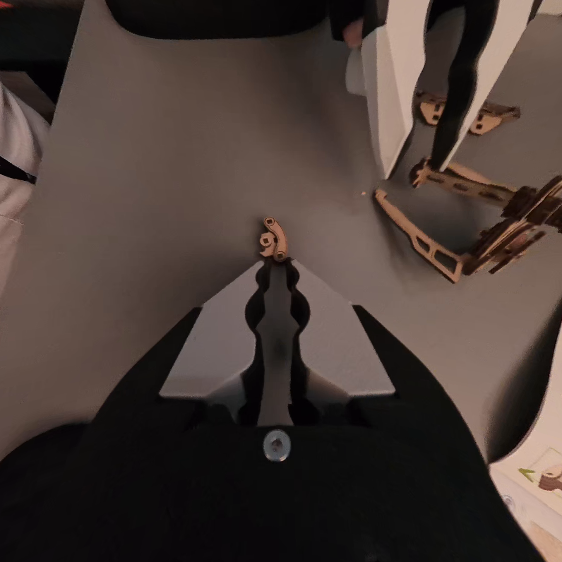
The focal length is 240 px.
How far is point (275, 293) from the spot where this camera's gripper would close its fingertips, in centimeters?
2.2

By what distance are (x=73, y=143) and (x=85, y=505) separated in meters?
0.225

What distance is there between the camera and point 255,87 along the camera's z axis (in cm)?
18.4

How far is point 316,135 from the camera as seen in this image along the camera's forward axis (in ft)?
0.578

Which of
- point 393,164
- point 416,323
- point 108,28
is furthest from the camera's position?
point 108,28

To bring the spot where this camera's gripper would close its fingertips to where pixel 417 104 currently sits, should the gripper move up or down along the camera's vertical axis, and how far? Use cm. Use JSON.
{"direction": "up", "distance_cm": 12.2}

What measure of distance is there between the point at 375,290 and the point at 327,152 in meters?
0.106

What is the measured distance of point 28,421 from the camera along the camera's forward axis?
0.139 m

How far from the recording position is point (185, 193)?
0.549 ft

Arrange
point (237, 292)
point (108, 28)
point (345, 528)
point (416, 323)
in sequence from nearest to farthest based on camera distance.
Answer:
point (345, 528) → point (237, 292) → point (416, 323) → point (108, 28)

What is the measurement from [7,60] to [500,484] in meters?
0.675

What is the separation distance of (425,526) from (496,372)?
0.154m

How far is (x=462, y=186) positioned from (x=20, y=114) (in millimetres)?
362

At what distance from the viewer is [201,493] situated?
0.044 metres

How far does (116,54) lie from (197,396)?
0.883 ft

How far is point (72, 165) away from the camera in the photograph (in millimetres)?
170

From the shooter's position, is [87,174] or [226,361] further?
[87,174]

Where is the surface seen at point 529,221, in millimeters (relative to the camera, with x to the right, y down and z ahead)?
(118, -28, 112)

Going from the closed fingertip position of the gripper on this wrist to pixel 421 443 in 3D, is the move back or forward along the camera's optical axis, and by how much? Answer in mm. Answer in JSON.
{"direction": "back", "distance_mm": 99}

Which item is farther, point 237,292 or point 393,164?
point 393,164

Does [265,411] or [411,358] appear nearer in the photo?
[411,358]

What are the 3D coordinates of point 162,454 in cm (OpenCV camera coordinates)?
(-2.5, 3.6, 4.9)

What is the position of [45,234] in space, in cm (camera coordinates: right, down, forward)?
(-16.0, -3.2, 16.1)

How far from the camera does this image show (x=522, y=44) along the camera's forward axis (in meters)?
0.191

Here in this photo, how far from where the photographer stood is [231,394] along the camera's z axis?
0.068 metres

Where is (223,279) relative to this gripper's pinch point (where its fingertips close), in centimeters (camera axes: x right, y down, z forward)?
(-3.6, 1.2, 0.3)

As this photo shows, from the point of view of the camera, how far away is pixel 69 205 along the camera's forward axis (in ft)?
0.540
